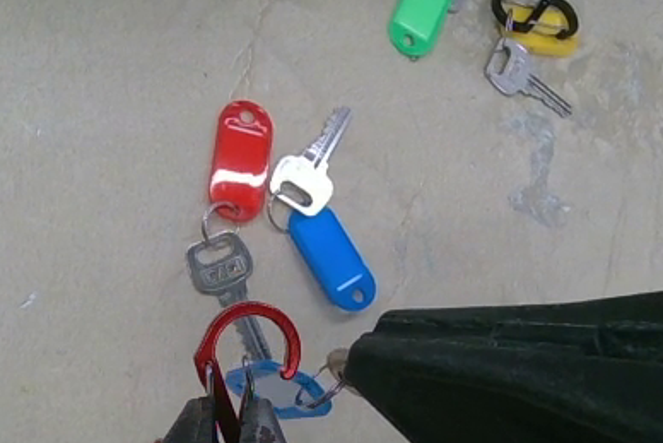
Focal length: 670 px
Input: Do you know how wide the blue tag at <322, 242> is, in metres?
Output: Somewhere near 0.021 metres.
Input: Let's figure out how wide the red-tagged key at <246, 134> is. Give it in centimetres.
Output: My estimate is 2.1 centimetres.
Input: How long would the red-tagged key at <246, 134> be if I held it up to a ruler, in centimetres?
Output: 4.8 centimetres or so.
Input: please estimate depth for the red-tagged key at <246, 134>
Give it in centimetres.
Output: The camera is 25.8 centimetres from the red-tagged key at <246, 134>.
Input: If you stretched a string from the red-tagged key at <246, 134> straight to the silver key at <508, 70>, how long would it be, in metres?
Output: Just about 0.141 metres.
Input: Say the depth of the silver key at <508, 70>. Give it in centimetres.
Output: Roughly 31.3 centimetres.
